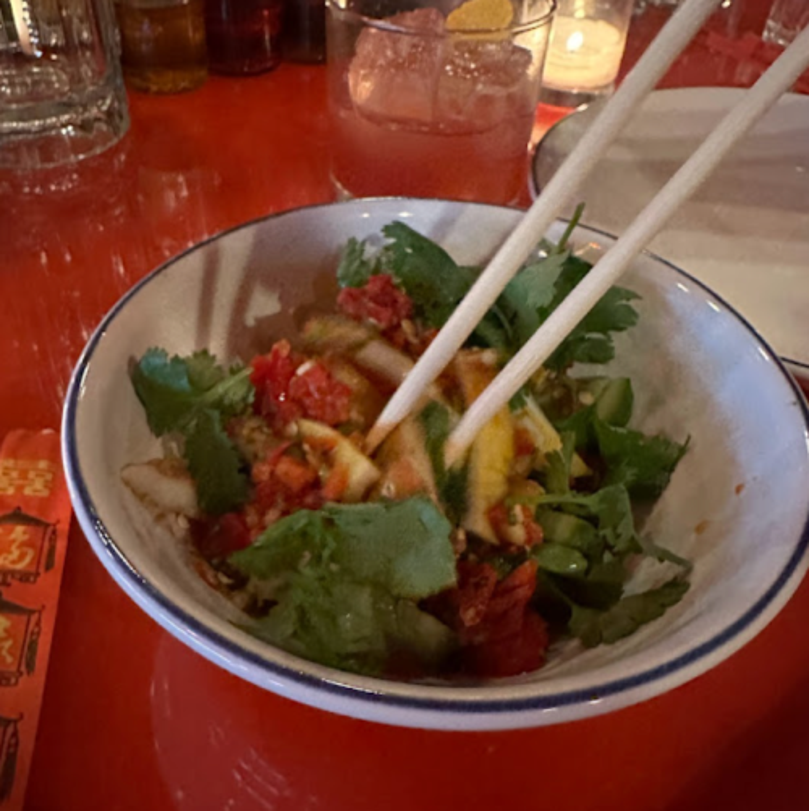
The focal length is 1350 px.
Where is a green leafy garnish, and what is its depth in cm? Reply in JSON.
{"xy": [355, 581], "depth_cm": 30.0}
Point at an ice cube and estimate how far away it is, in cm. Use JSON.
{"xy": [398, 68], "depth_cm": 44.1}
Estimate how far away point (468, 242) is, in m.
0.38
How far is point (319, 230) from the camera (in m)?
0.37
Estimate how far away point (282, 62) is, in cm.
58.2
